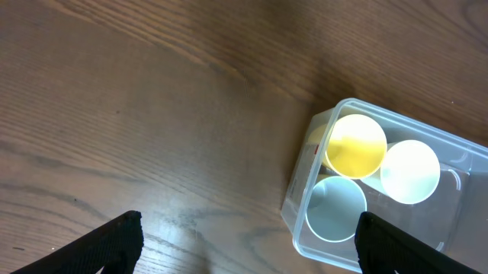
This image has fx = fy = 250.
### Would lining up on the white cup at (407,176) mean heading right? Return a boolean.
True

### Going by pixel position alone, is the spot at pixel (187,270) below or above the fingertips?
Below.

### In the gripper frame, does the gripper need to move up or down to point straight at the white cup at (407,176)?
Down.

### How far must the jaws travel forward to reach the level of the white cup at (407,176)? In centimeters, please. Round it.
17cm.

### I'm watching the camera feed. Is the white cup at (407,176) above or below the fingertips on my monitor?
Above.

